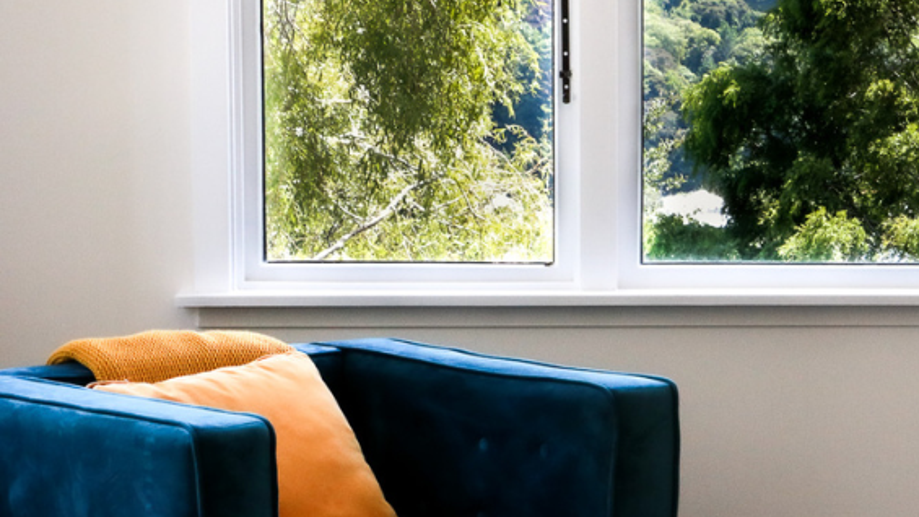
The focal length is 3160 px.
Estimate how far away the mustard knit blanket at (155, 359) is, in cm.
489.2
